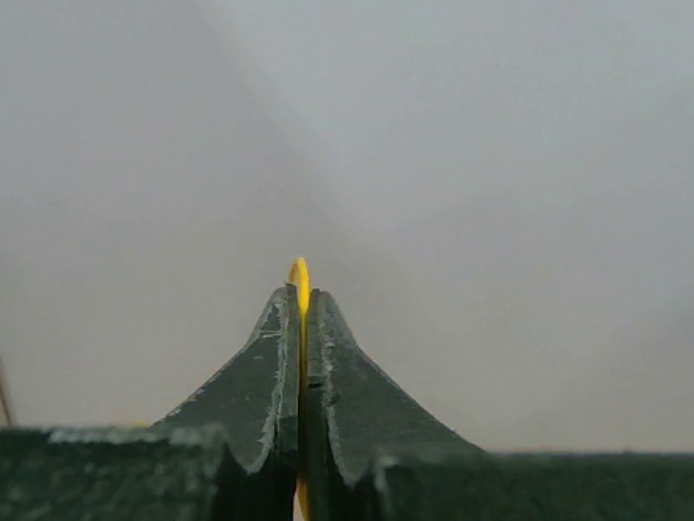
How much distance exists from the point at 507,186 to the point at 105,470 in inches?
20.65

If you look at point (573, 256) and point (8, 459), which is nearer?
point (8, 459)

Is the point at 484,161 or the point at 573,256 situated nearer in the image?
the point at 484,161

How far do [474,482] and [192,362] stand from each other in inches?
22.72

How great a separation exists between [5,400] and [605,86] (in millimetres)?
554

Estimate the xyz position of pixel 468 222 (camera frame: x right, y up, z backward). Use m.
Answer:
(0.097, 0.031, -0.548)

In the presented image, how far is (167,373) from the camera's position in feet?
1.936

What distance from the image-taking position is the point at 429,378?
63.6cm

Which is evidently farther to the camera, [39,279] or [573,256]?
[573,256]

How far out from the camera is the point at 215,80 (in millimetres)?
455

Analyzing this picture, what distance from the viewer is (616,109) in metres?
0.511

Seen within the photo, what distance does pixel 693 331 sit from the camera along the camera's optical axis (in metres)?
0.649

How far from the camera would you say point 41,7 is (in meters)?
0.411

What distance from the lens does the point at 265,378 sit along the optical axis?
0.309ft

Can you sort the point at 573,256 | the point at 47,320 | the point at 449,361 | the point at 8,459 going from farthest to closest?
the point at 449,361 > the point at 573,256 > the point at 47,320 > the point at 8,459

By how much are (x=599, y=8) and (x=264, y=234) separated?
29.2 cm

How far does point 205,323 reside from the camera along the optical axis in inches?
22.32

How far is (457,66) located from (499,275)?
19.1 cm

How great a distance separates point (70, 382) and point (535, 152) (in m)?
0.434

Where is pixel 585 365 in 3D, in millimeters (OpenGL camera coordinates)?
(224, -99, -654)

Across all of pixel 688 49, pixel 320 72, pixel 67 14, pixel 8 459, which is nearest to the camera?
pixel 8 459

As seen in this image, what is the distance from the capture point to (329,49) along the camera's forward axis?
455mm

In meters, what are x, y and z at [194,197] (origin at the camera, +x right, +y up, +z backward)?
(-0.116, 0.048, -0.501)
